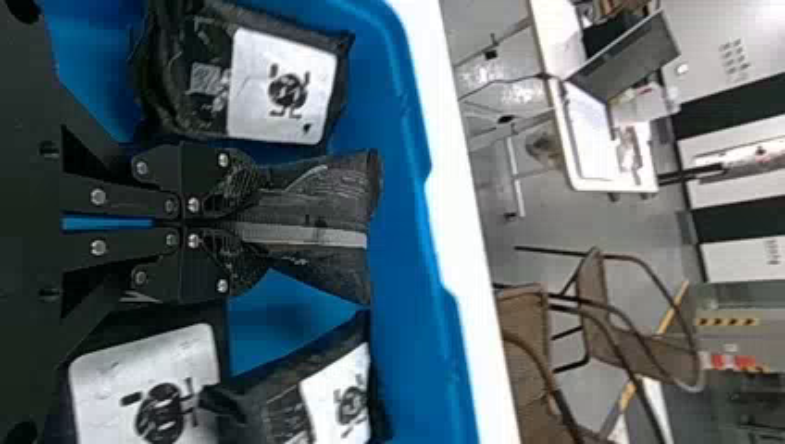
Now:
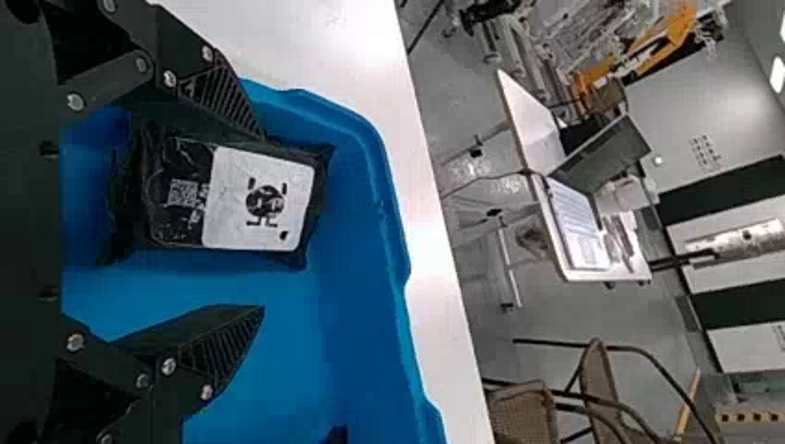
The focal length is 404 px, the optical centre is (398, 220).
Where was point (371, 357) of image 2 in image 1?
[392, 248]
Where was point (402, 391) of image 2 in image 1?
[422, 278]
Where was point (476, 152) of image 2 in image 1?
[491, 54]
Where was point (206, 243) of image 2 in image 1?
[231, 133]
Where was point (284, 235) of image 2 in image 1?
[306, 128]
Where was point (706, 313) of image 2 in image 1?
[704, 227]
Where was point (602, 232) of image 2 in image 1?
[615, 142]
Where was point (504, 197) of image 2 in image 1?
[515, 105]
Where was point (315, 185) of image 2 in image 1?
[337, 76]
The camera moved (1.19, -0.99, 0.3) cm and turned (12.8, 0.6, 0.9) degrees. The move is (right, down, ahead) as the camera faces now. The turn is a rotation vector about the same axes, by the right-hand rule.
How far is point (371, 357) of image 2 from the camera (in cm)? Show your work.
In image 1: (392, 248)
Lens distortion: small
Corrected for the turn = (392, 248) rotated by (-12.8, -0.6, -0.9) degrees = (389, 342)
Disparity in x = 389 - 371 = 18 px
Pixels from centre = 389 - 398 = -9 px
Depth = (focal length * move right - pixels from centre * move ahead) / disparity = (404 * 1.19 - (-9) * 0.3) / 18 = (480.76 - (-2.7)) / 18 = 483.46 / 18 = 26.9 cm
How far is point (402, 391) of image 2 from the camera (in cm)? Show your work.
In image 1: (422, 278)
Lens distortion: small
Corrected for the turn = (422, 278) rotated by (-12.8, -0.6, -0.9) degrees = (421, 374)
Disparity in x = 421 - 402 = 19 px
Pixels from centre = 421 - 398 = 23 px
Depth = (focal length * move right - pixels from centre * move ahead) / disparity = (404 * 1.19 - 23 * 0.3) / 19 = (480.76 - 6.9) / 19 = 473.86 / 19 = 24.9 cm
